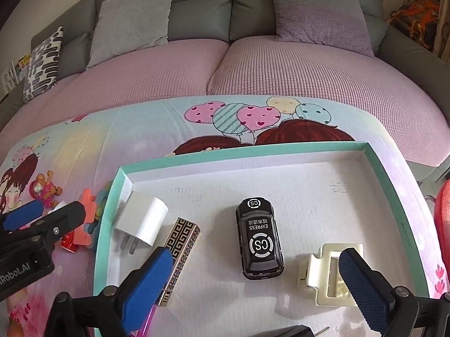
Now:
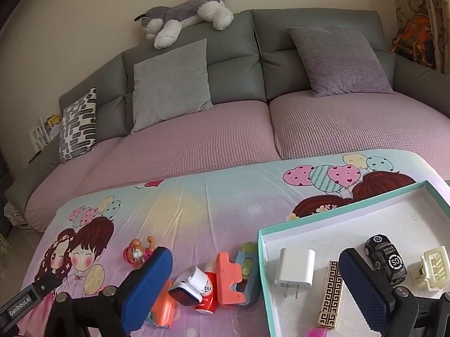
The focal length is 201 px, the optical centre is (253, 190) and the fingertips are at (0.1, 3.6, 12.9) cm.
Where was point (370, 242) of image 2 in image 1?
[241, 205]
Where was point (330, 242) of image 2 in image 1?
[197, 194]
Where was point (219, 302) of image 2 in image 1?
[73, 242]
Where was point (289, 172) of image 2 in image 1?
[195, 107]
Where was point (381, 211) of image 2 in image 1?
[285, 168]
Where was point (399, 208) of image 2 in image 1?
[316, 170]
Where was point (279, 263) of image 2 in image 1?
[123, 208]
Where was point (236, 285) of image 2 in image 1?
[89, 226]
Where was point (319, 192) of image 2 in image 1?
[215, 132]
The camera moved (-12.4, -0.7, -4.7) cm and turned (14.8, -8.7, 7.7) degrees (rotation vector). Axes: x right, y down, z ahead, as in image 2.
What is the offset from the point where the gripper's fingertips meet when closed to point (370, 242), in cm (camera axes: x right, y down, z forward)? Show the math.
Match in image 1: (241, 205)
Lens distortion: too large to triangulate
Estimated depth ~ 21.3 cm
Right of the camera ~ 14.5 cm
Down from the camera ~ 6.5 cm
From the fingertips = (right, down, depth) - fingertips = (14.5, 6.5, 21.3) - (0.1, 3.6, 12.9) = (14.4, 2.9, 8.4) cm
If I closed now, would that point be between the fingertips? no
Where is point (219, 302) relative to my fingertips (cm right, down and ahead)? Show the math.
Match in image 1: (73, 242)
Lens distortion: too large to triangulate
Estimated depth ~ 19.8 cm
Right of the camera ~ -3.8 cm
Down from the camera ~ 12.7 cm
From the fingertips = (right, down, depth) - fingertips = (-3.8, 12.7, 19.8) - (0.1, 3.6, 12.9) = (-3.9, 9.1, 6.9) cm
If I closed now, would that point be between the fingertips? no
